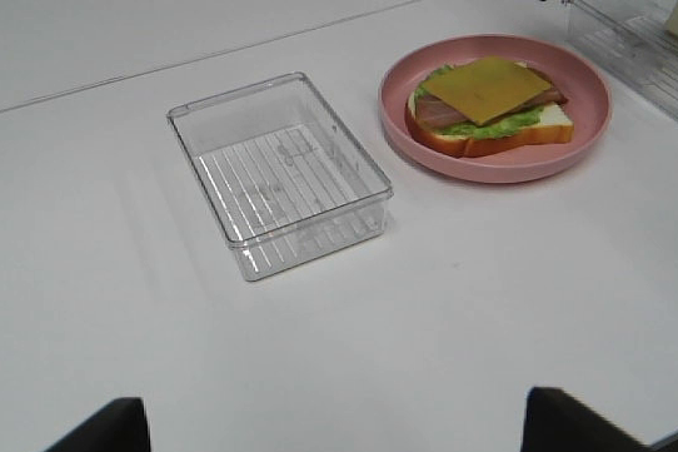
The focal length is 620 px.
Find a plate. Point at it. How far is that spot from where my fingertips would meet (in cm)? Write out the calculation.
Where the fingertips would meet: at (331, 435), depth ≈ 12.1 cm
Plate: at (524, 163), depth ≈ 54.2 cm
Forward = object depth - fingertip depth = 54.2 - 12.1 = 42.1 cm
Right of the fingertips ≈ 16.9 cm
Down from the fingertips ≈ -12.8 cm
Total distance = √(forward² + right² + down²) = √(42.1² + 16.9² + (-12.8)²) = 47.1 cm
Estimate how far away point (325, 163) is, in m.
0.566
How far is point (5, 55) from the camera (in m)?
0.720
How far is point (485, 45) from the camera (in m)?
0.637
